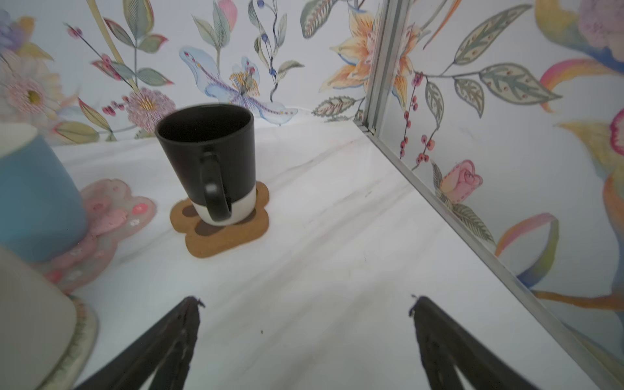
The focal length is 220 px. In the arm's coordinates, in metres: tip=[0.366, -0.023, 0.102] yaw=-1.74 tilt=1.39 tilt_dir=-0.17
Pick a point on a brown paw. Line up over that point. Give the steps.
Brown paw: pixel (219, 236)
Where the gripper would land: (299, 378)
Gap right in the image ≈ -0.086 m
Gap up in the image ≈ 0.112 m
Image right, in the arm's axes = (cos(yaw), sin(yaw)) = (cos(-1.74), sin(-1.74)) = (-0.168, -0.986)
Image up, in the arm's axes = (-sin(yaw), cos(yaw)) = (0.986, -0.168)
Move = gap right * image right + gap up * image up = -0.086 * (-0.168, -0.986) + 0.112 * (0.986, -0.168) = (0.125, 0.066) m
Goal = tip + move = (0.366, -0.023) + (0.125, 0.066) = (0.491, 0.043) m
Distance to move = sqrt(0.125^2 + 0.066^2) = 0.141 m
Already lined up (within 0.02 m)? 0.141 >= 0.02, so no
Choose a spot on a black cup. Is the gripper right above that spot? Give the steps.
Black cup: pixel (209, 158)
Where the gripper would land: (299, 378)
Gap right in the image ≈ -0.076 m
Gap up in the image ≈ 0.112 m
Image right, in the arm's axes = (cos(yaw), sin(yaw)) = (cos(-1.74), sin(-1.74)) = (-0.168, -0.986)
Image up, in the arm's axes = (-sin(yaw), cos(yaw)) = (0.986, -0.168)
Move = gap right * image right + gap up * image up = -0.076 * (-0.168, -0.986) + 0.112 * (0.986, -0.168) = (0.123, 0.056) m
Goal = tip + move = (0.366, -0.023) + (0.123, 0.056) = (0.489, 0.033) m
Distance to move = sqrt(0.123^2 + 0.056^2) = 0.135 m
Lined up (within 0.02 m)? 0.135 >= 0.02, so no
